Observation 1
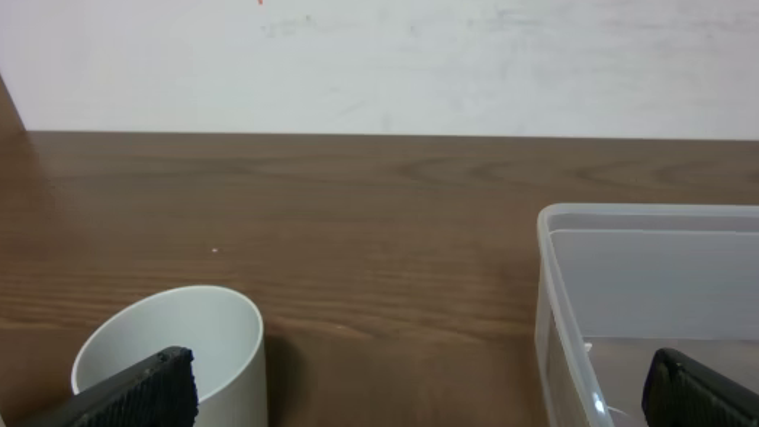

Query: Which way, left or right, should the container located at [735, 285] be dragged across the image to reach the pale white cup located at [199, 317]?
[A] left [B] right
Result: A
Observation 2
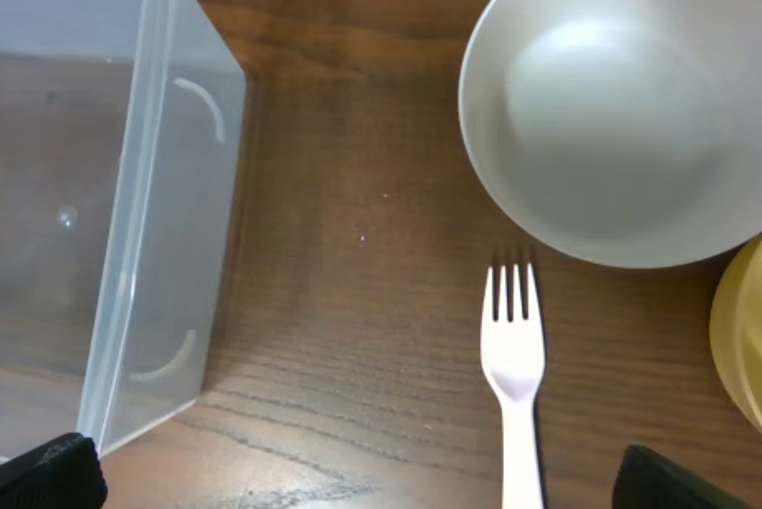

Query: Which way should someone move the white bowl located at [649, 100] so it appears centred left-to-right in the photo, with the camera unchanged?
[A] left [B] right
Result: A
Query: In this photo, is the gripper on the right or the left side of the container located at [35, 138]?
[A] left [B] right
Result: B
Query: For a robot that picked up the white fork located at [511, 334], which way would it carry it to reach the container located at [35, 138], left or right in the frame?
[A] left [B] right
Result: A
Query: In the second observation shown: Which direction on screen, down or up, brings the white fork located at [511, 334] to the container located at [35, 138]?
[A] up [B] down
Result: A
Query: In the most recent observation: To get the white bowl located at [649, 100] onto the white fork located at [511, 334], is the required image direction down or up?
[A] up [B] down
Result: B
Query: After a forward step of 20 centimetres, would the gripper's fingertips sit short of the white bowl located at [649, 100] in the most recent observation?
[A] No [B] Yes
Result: A
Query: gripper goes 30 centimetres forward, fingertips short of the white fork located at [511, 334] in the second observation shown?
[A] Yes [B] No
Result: B
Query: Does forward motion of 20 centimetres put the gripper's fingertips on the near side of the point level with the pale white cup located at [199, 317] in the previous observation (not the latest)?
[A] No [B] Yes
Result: A
